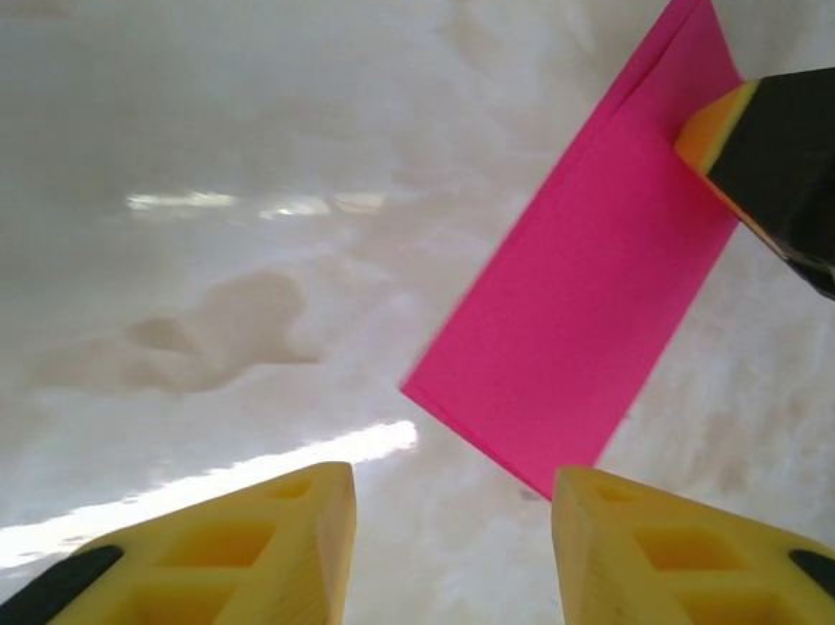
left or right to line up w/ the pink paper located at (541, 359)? Going by the photo, right.
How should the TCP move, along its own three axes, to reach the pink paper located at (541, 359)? It's 3.1 cm right, 4.2 cm down and 10.2 cm forward in the gripper's frame.
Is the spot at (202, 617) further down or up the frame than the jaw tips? The spot at (202, 617) is further down in the frame.
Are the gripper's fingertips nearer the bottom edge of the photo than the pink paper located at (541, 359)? Yes.
